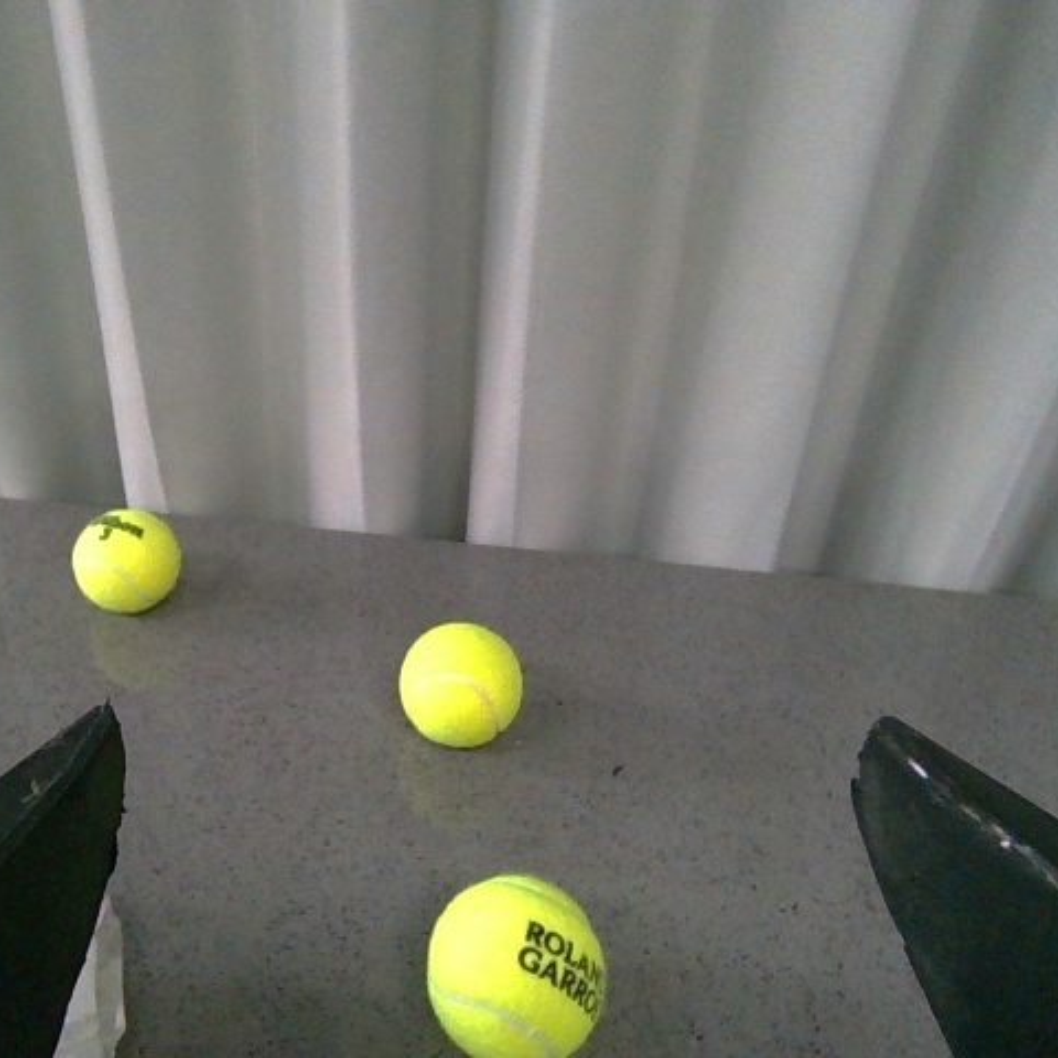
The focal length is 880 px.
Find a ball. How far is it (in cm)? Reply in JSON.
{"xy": [519, 979], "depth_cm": 30.1}
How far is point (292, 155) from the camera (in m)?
0.56
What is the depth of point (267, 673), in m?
0.54
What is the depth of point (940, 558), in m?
0.64
